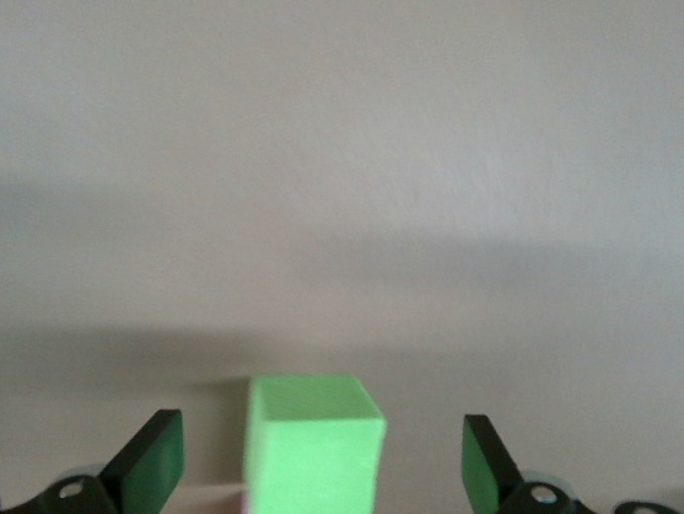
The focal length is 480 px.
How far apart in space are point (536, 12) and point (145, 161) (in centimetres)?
23.9

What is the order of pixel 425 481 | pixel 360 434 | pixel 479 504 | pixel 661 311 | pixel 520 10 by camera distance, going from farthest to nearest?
pixel 661 311 > pixel 425 481 > pixel 520 10 > pixel 360 434 > pixel 479 504

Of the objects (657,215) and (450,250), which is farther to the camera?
(657,215)

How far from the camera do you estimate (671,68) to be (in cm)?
30.7

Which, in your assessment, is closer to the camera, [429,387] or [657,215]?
[429,387]

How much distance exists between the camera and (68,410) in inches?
9.85

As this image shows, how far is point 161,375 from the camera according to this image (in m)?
0.259

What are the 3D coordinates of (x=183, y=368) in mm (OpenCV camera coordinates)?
(-86, 61, 261)

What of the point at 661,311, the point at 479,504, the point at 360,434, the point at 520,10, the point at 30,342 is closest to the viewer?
the point at 479,504

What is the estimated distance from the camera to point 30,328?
24.1 cm

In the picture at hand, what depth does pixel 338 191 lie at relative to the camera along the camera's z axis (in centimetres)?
26.7

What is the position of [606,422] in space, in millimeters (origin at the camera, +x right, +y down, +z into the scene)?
(190, 119, 335)

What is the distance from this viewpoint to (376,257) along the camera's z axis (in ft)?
0.911

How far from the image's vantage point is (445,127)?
0.908ft

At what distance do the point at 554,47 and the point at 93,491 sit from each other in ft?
1.031

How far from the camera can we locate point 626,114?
0.304 metres

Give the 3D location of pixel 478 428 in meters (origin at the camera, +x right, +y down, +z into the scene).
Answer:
(0.040, 0.050, 0.138)

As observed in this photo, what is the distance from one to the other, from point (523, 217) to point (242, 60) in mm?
189

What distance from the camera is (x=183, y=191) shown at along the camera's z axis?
0.249 meters

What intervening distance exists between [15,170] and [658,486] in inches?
18.54

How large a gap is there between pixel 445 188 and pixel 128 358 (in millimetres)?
200

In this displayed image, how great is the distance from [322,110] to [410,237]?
0.290ft

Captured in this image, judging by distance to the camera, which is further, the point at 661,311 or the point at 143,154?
the point at 661,311
